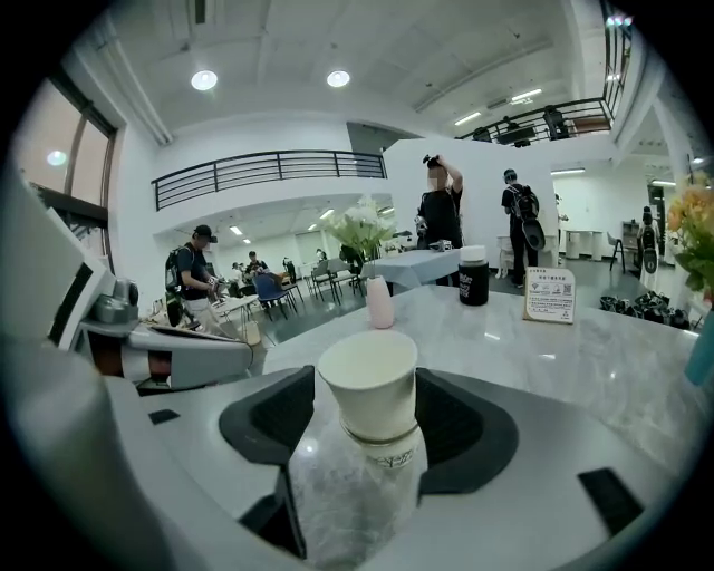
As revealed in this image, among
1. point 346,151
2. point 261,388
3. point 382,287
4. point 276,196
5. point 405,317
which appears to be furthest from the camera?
point 346,151

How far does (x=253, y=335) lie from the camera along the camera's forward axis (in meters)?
1.979

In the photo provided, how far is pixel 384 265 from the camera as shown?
1405 millimetres

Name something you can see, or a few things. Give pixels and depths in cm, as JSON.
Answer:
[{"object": "translucent cup", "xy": [374, 398], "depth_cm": 7.9}]

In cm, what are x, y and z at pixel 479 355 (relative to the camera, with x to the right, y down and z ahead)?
(20.5, 11.7, 24.8)

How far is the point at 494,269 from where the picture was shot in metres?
2.678

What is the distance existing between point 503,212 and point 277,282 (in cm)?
426.7

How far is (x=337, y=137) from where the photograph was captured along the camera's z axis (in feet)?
12.164

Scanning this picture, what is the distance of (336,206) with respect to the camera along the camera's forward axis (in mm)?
4646

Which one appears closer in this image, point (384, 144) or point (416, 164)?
point (416, 164)

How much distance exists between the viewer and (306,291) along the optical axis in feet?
14.081

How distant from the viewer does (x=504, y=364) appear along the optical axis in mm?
209

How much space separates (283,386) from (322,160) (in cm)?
499.3

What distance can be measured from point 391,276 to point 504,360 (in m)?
1.150

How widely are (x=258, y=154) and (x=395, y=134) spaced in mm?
4443

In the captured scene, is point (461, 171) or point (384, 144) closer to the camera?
point (461, 171)

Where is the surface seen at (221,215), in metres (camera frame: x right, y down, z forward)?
(-3.121, -1.621, 2.945)

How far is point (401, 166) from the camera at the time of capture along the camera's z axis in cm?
379.5
